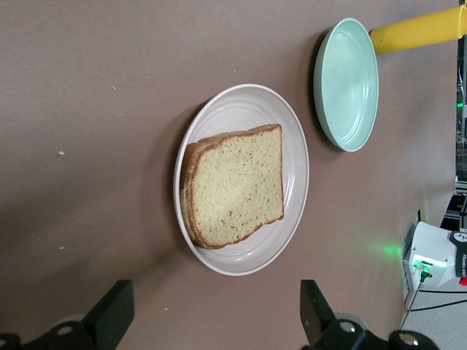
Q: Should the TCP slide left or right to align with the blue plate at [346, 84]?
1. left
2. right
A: 2
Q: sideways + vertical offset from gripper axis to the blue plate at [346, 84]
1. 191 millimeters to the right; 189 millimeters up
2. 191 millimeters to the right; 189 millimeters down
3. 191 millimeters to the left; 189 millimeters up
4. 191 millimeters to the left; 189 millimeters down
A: 1
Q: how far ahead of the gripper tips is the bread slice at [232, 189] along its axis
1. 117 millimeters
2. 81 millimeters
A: 1
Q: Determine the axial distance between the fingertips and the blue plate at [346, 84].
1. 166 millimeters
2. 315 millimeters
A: 2
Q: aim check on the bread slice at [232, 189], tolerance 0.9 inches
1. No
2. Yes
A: 1
